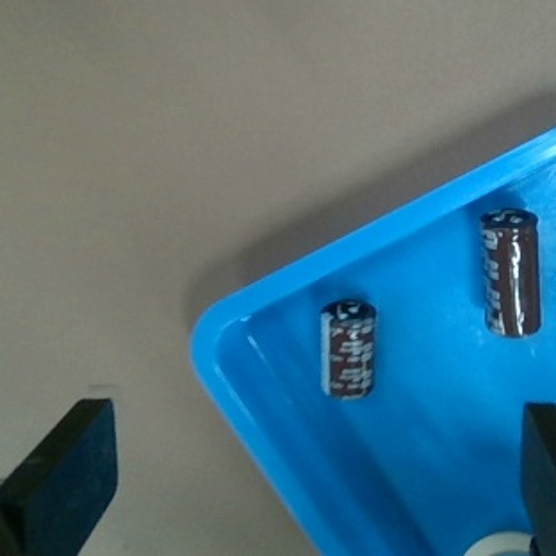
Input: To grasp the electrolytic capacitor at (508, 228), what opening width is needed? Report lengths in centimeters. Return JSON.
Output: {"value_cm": 2.7}
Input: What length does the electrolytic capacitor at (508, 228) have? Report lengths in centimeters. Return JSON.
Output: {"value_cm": 6.5}
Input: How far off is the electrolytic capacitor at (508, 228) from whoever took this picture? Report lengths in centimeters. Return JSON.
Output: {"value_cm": 33.9}
